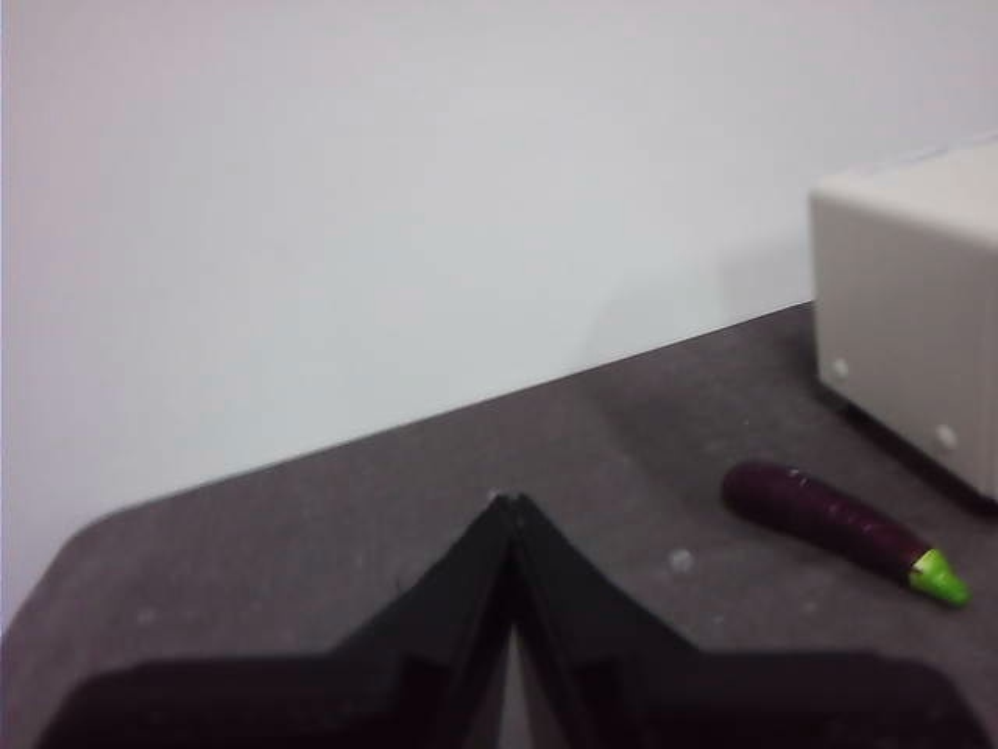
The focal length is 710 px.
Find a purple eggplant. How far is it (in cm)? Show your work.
Pixel: (833, 525)
Endpoints: (839, 554), (861, 501)
Size in the image = √((861 − 839)² + (554 − 501)²) = 57 px
Actual size ≈ 3.8 cm
Distance = focal length × actual size / size in the image = 710 × 3.8 / 57 = 47.3 cm
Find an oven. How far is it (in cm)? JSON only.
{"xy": [911, 311], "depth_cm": 46.2}
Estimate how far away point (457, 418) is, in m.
0.773
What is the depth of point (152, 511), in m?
0.737
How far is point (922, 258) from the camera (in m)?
0.437
